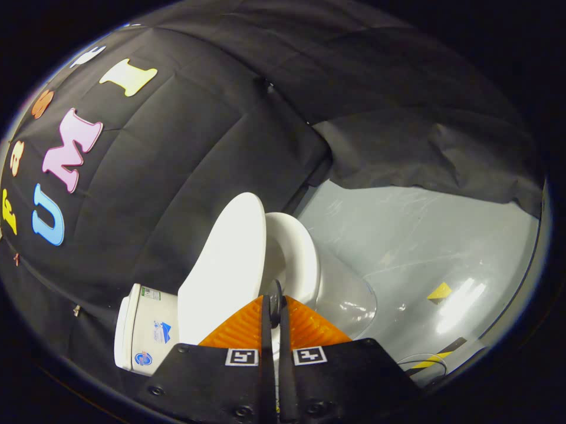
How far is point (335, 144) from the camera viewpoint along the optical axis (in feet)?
2.65

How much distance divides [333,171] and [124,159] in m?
0.94

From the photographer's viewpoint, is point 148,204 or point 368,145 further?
point 368,145

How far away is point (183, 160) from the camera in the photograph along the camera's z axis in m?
0.61

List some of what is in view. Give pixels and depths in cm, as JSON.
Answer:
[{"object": "black cloth wall", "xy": [220, 152], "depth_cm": 65.7}]

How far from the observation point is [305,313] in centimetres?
10.3

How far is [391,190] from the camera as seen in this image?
2.236 ft

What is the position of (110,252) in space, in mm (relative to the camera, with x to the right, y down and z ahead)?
(-791, 207, 604)

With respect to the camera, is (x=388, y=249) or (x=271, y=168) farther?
(x=271, y=168)

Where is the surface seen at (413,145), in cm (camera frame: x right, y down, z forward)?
(45.8, -27.3, 52.7)

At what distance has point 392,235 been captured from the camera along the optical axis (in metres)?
0.59

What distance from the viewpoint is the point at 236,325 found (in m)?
0.09

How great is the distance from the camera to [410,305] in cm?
40.9

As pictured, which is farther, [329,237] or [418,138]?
[329,237]

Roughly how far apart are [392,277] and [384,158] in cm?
50.8

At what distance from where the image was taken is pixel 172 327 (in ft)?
1.21

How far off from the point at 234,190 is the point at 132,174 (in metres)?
0.42

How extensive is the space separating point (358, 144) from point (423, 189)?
334mm
